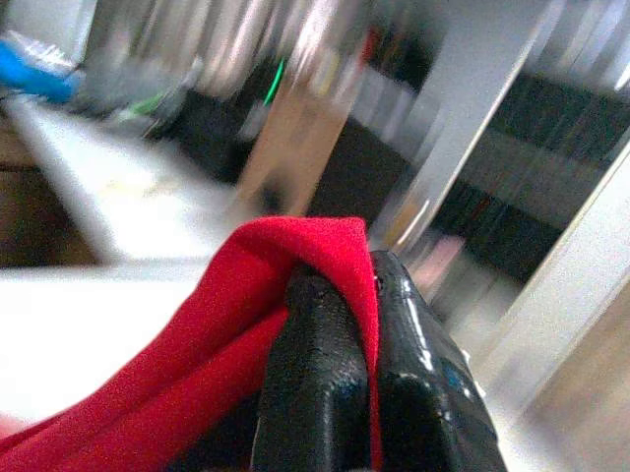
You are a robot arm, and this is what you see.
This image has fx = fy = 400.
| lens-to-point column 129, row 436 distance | 89 millimetres |
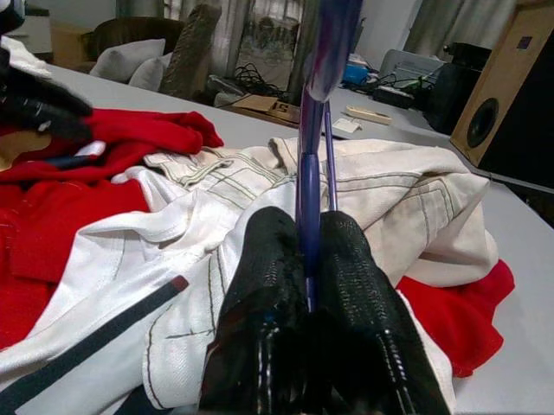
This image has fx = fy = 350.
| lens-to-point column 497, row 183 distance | 701 millimetres |
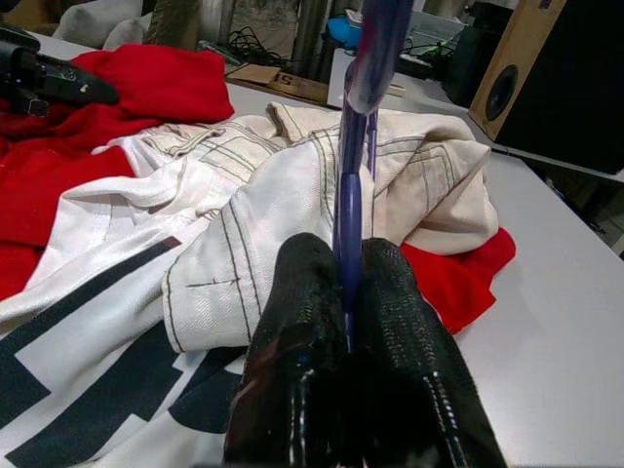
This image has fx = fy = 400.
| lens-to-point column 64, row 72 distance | 318 millimetres |
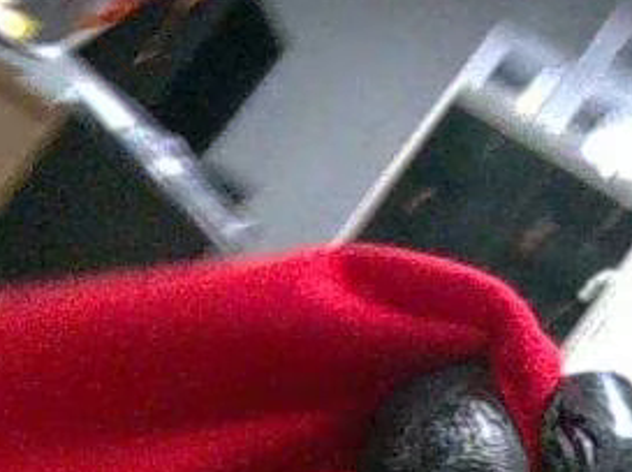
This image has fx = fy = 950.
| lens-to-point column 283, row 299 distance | 91 millimetres |
